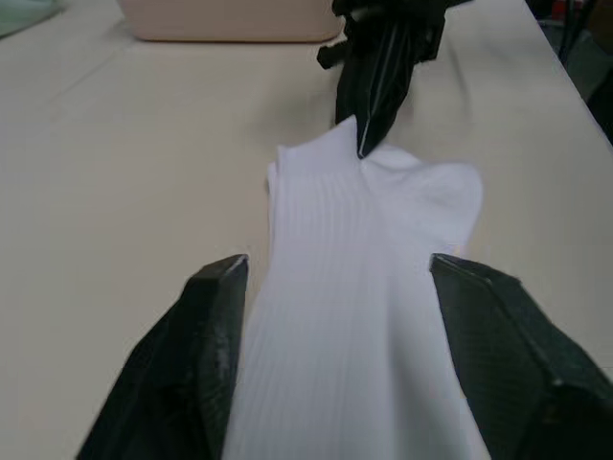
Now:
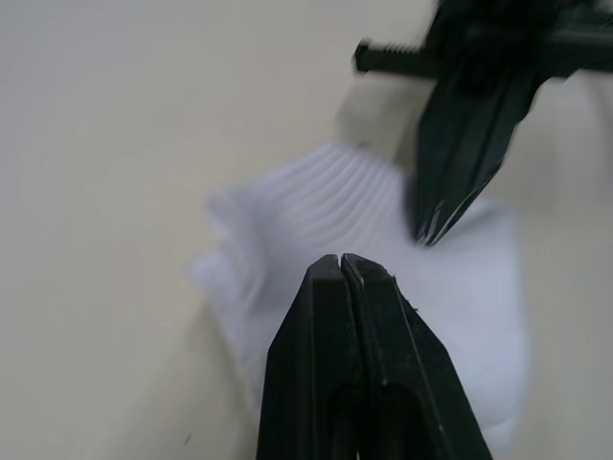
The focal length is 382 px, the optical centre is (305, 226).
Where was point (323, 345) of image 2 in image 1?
on the gripper
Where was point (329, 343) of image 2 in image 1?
on the gripper
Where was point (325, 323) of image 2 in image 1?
on the gripper
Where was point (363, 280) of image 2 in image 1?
on the gripper
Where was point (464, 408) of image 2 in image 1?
on the gripper
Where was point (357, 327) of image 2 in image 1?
on the gripper
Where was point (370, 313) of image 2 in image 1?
on the gripper
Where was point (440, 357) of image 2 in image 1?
on the gripper
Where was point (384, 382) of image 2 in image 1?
on the gripper
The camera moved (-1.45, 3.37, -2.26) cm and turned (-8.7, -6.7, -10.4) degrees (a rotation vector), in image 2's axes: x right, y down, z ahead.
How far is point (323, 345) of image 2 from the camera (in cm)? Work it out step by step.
In image 1: it moves with the camera, so can't triangulate
Estimated depth ≈ 6.1 cm
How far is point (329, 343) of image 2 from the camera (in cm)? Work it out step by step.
In image 1: it moves with the camera, so can't triangulate
Estimated depth ≈ 6.2 cm
